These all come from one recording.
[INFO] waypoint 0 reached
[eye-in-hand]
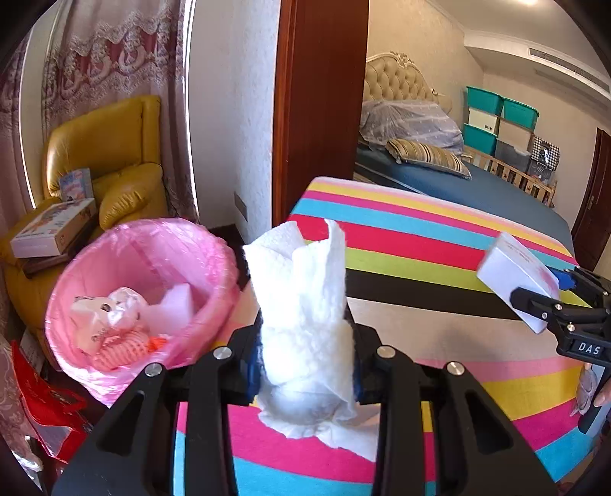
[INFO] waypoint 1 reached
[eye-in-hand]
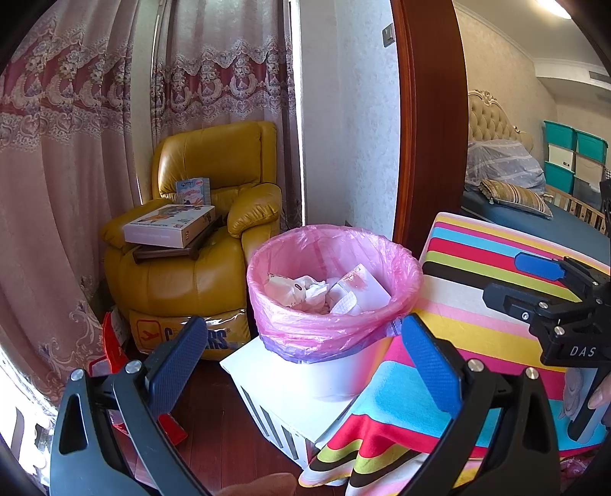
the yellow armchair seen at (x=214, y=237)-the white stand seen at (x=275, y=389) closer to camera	the white stand
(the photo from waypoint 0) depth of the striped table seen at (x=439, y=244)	33 cm
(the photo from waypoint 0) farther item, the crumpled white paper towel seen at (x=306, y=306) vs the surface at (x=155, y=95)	the surface at (x=155, y=95)
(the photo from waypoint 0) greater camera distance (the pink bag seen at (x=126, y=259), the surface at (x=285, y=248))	the pink bag seen at (x=126, y=259)
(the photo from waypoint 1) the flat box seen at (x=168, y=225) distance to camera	78 cm
